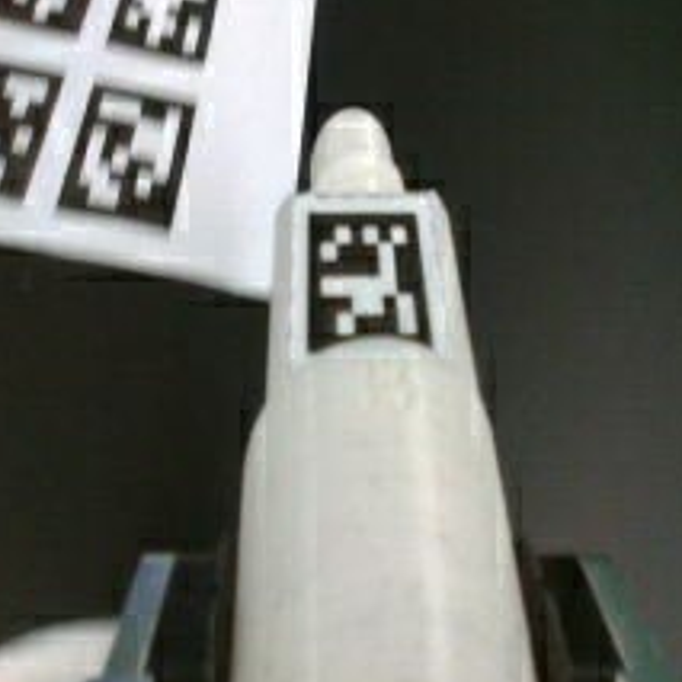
How far off is the surface at x=593, y=219 from the surface at x=65, y=238 (cm)? No need to be exact. Roughly 23 cm.
What's the depth of the surface at x=510, y=395 in this frame (cm)? No need to be exact. Roughly 20 cm.
Compute the depth of the surface at x=238, y=251 in camera coordinates. In cm, please. No need to be exact. Roughly 21 cm.
Tell me the distance from the camera to the surface at x=65, y=238. In cm, please. No need to be exact. Roughly 21 cm.
How far away does the surface at x=593, y=219 sit from the point where this was shot (cm)? No need to be exact. Roughly 24 cm.
